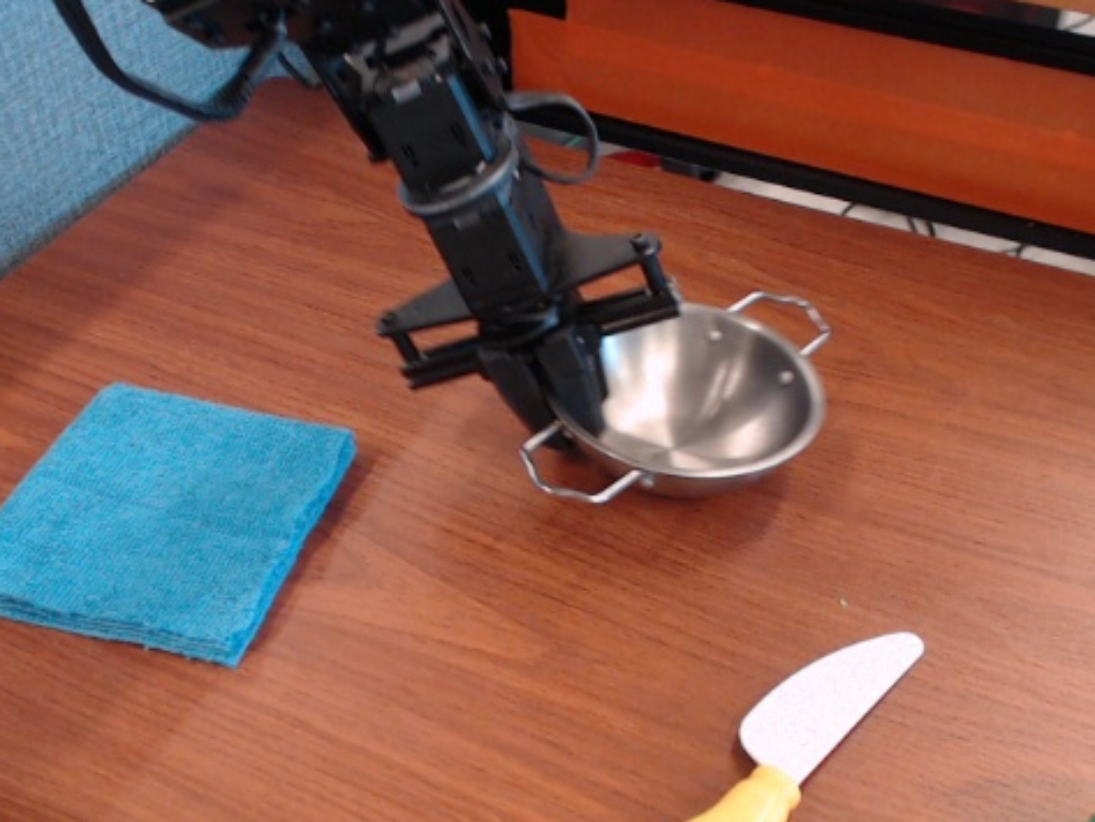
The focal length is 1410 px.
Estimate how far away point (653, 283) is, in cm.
46.5
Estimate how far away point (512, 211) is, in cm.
43.7
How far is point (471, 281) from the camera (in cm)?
45.6
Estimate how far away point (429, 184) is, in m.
0.429
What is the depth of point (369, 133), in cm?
42.6
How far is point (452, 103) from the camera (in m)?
0.412
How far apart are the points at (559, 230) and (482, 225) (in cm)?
4.6
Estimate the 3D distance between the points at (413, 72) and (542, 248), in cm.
7.0
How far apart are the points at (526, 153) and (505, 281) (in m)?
0.045
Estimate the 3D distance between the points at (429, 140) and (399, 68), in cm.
2.4
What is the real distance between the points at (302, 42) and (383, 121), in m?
0.032
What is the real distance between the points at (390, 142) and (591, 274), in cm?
7.7
